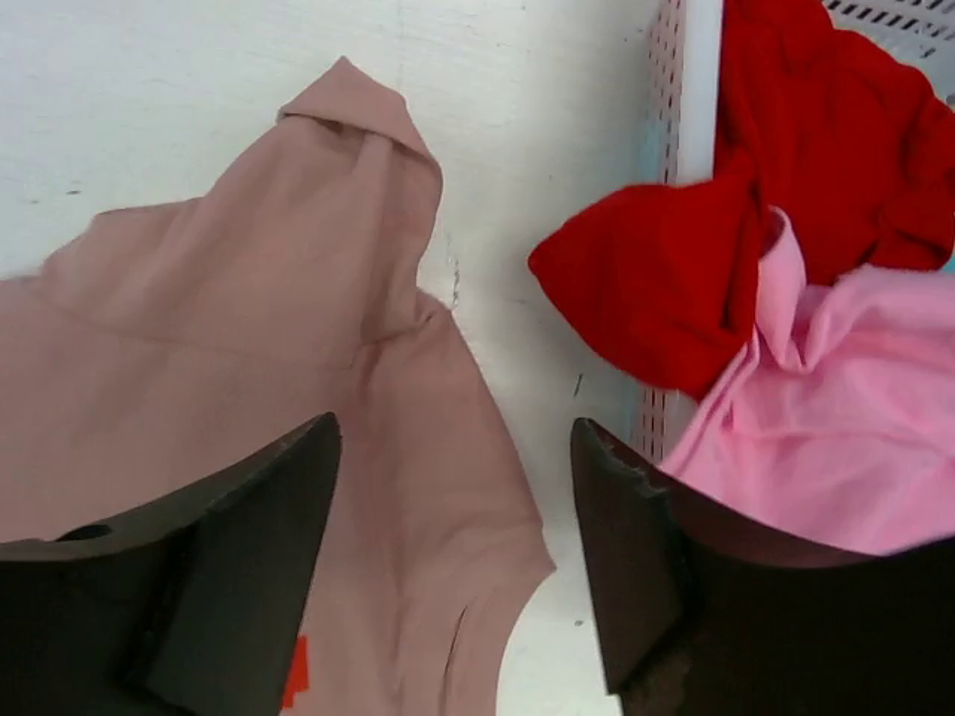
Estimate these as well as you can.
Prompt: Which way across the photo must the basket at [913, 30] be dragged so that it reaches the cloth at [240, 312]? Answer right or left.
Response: left

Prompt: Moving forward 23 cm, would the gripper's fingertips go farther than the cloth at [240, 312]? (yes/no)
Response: yes

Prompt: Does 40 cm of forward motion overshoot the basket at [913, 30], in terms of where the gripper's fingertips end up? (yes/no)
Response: yes

